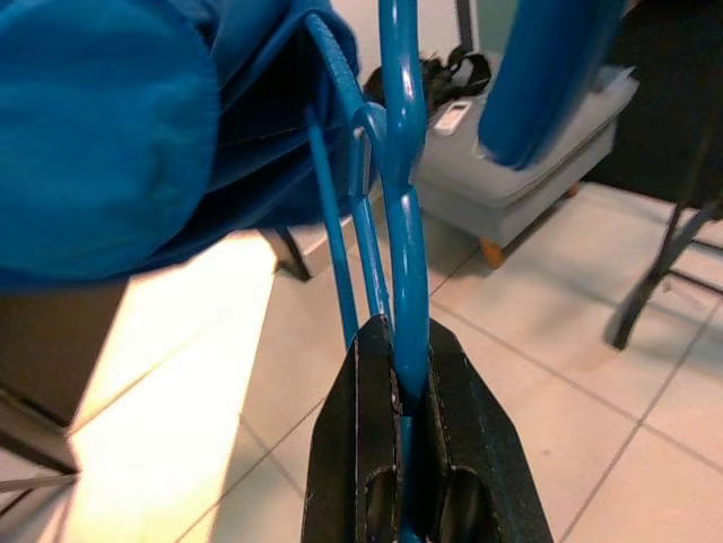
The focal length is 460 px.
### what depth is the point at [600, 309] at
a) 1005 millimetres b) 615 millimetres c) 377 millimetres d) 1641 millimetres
a

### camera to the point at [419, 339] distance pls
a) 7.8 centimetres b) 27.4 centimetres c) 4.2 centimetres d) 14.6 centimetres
a

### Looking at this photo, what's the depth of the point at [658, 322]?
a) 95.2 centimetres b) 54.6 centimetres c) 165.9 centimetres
a

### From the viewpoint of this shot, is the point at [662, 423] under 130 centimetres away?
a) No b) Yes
b

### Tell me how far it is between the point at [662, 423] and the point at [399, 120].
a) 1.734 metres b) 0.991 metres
b

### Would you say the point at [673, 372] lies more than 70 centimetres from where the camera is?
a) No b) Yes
b

